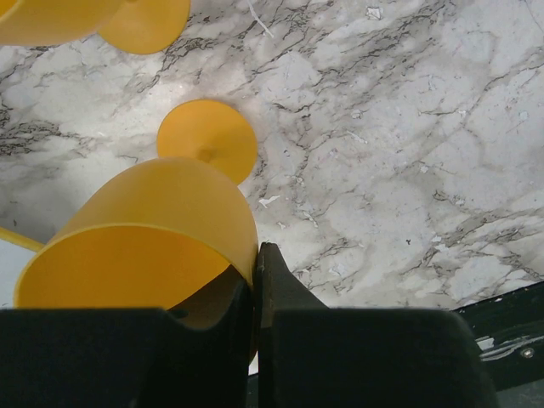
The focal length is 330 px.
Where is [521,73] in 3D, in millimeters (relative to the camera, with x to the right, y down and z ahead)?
(182, -100, 244)

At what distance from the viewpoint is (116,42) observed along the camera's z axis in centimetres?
23.1

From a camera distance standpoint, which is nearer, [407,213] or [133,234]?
[133,234]

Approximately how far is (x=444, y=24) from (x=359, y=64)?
6.3cm

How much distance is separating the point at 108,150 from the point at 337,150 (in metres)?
0.18

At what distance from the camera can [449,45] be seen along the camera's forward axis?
0.24 metres

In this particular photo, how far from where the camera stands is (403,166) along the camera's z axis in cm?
26.9

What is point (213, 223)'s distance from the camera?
0.352 feet

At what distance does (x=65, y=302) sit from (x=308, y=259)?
0.21 meters

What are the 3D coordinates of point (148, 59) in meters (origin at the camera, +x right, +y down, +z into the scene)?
(-0.091, -0.107, 0.238)

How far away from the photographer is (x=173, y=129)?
24.7cm

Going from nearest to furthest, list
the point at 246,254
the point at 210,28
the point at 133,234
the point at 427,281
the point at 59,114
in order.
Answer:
the point at 246,254, the point at 133,234, the point at 210,28, the point at 59,114, the point at 427,281

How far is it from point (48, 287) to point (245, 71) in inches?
7.56

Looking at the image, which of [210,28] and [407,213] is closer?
[210,28]

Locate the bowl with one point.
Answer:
(144,229)

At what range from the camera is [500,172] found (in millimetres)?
272

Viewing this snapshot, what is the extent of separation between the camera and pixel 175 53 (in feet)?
0.78

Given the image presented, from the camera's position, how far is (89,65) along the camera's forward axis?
0.785 feet
